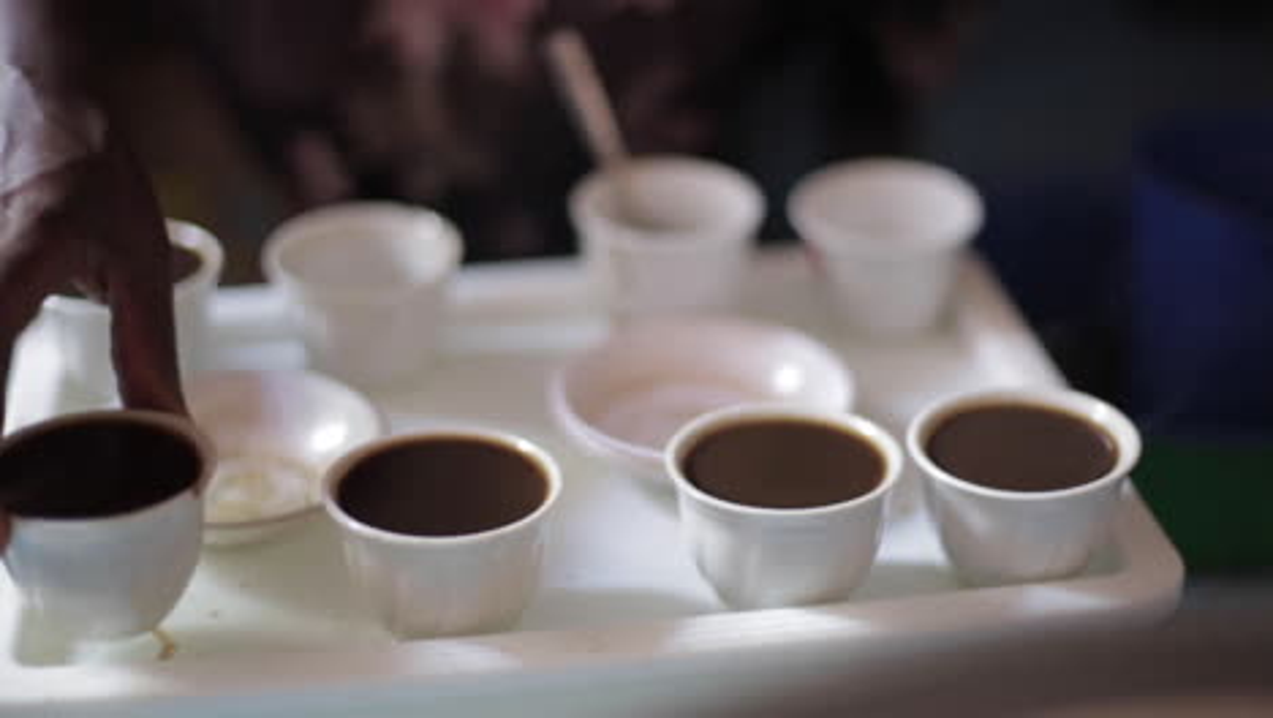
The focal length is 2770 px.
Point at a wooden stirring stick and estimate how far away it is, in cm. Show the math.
Location: (591, 112)
Endpoints: (558, 31), (635, 218)
Size in the image = √((635 - 558)² + (218 - 31)²) = 202 px
True size ≈ 6.9 cm
Distance from the camera = focal length · true size / size in the image = 2770 · 6.9 / 202 = 94.6 cm
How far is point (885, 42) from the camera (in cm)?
100.8
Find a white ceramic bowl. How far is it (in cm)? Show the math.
Location: (686, 384)
Endpoints: (553, 409), (836, 357)
Size in the image = √((836 - 553)² + (409 - 357)²) = 288 px
True size ≈ 9.1 cm
Distance from the camera = focal length · true size / size in the image = 2770 · 9.1 / 288 = 87.5 cm
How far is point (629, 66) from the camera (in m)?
0.988
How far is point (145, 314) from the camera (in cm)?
77.0
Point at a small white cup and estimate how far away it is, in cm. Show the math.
Location: (444, 561)
Endpoints: (346, 561), (542, 545)
Size in the image = √((542 - 346)² + (561 - 545)²) = 197 px
True size ≈ 5.3 cm
Distance from the camera = focal length · true size / size in the image = 2770 · 5.3 / 197 = 74.5 cm
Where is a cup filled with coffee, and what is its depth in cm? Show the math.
Location: (1024, 480)
Endpoints: (926, 490), (1135, 463)
Size in the image = √((1135 - 926)² + (490 - 463)²) = 211 px
True size ≈ 5.9 cm
Distance from the camera = focal length · true size / size in the image = 2770 · 5.9 / 211 = 77.5 cm
